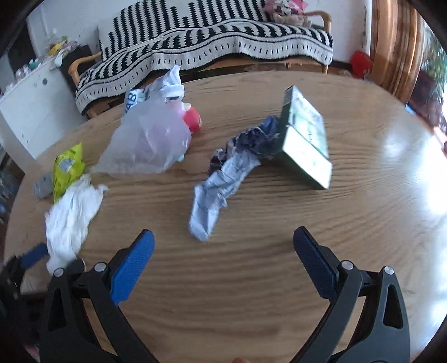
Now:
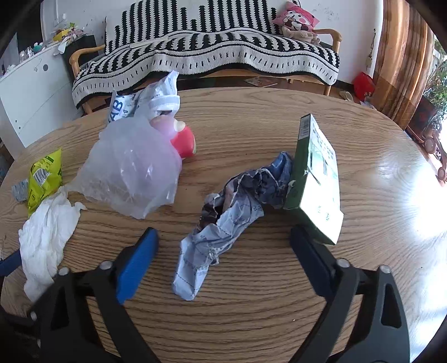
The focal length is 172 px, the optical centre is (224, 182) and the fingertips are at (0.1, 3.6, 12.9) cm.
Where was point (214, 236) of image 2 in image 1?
[221, 180]
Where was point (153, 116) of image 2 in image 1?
[164, 101]
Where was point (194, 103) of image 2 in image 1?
[197, 91]
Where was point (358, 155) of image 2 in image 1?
[347, 119]
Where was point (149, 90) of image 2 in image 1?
[156, 83]
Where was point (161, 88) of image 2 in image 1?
[167, 79]
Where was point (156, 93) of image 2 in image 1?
[164, 84]
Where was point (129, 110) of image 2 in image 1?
[142, 101]
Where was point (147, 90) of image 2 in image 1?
[155, 83]
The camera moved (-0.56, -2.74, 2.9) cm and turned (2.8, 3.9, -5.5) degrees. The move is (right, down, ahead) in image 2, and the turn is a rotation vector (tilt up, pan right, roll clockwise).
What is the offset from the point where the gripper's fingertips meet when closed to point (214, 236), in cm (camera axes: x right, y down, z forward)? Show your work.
In image 1: (221, 180)
Lens distortion: small
Without the rotation = (221, 180) rotated by (-2.8, -3.9, 5.5) degrees = (209, 188)
Parallax in y = 188 − 236 = -48 px
Pixels from centre = 188 − 182 = 6 px
Depth = (focal length × move down − pixels from centre × move ahead) / parallax = (172 × (-2.74) − 6 × 2.9) / (-48) = (-471.28 − 17.4) / (-48) = -488.68 / (-48) = 10.2 cm
Right of the camera = (x − centre x) × depth / focal length = (214 − 224) × 10.2 / 172 = -0.6 cm
Down from the camera = (y − centre y) × depth / focal length = (236 − 182) × 10.2 / 172 = 3.2 cm
Offset = (right, down, depth) − fingertips = (-0.6, 3.2, 10.2) − (0.1, 3.6, 12.9) = (-0.7, -0.4, -2.7) cm
Would closing now pinch that exact spot? maybe
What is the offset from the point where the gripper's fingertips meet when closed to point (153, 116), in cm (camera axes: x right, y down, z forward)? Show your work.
In image 1: (164, 101)
Lens distortion: too large to triangulate
Depth by eye ≈ 14.3 cm
Right of the camera ≈ -6.7 cm
Down from the camera ≈ -6.3 cm
Offset = (right, down, depth) − fingertips = (-6.7, -6.3, 14.3) − (0.1, 3.6, 12.9) = (-6.8, -9.9, 1.4) cm
Would closing now pinch that exact spot? no
